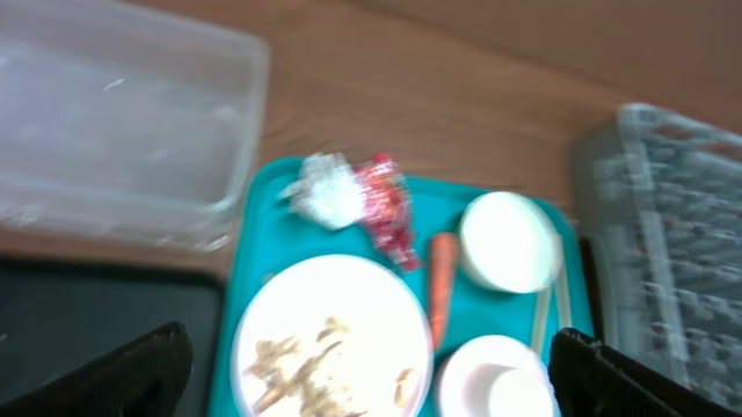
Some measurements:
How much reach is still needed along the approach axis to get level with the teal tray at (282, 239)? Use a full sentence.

Only counting the approach direction, the teal tray at (282, 239) is forward of the fingertip plane by 0.275 metres.

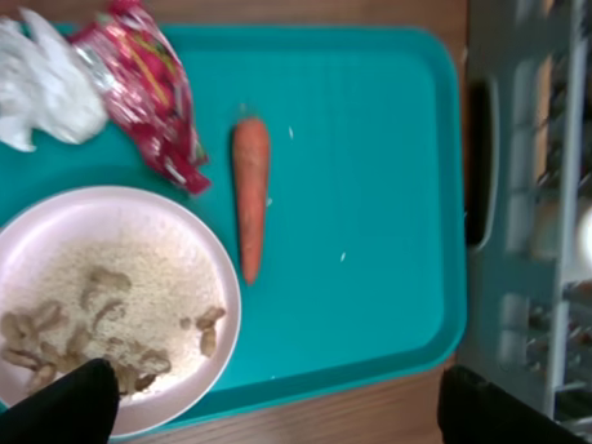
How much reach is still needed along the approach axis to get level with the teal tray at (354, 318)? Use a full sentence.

Only counting the approach direction, the teal tray at (354, 318) is forward of the fingertip plane by 0.236 metres.

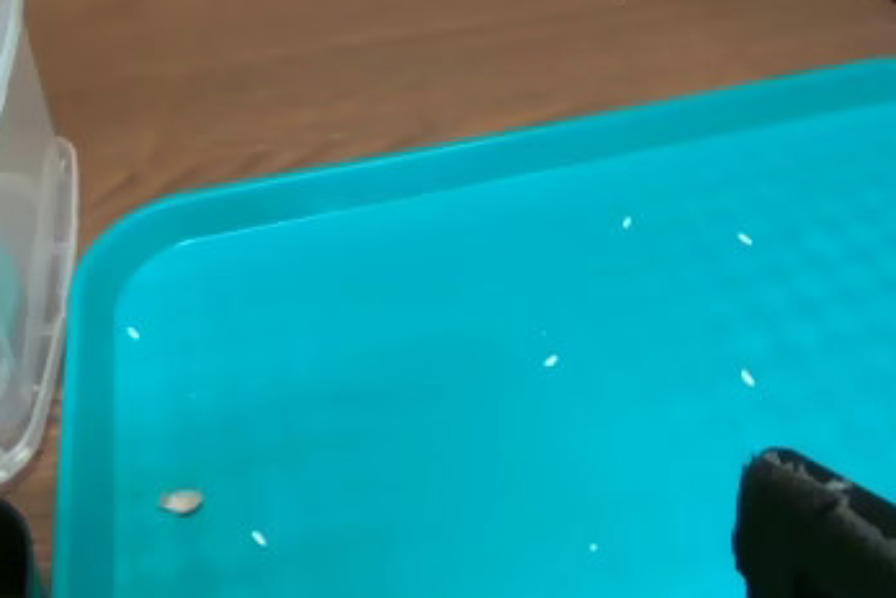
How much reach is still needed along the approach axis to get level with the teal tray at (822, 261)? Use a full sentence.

Only counting the approach direction, the teal tray at (822, 261) is forward of the fingertip plane by 0.198 metres.

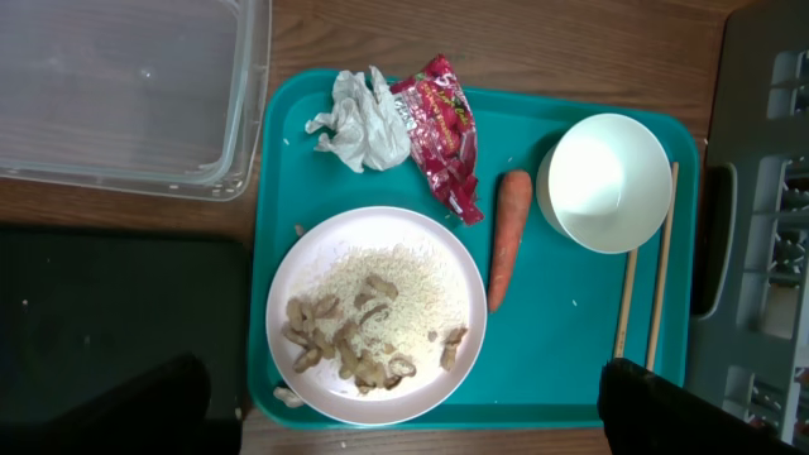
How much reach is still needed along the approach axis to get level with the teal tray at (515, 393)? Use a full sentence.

Only counting the approach direction, the teal tray at (515, 393) is forward of the fingertip plane by 0.210 metres.

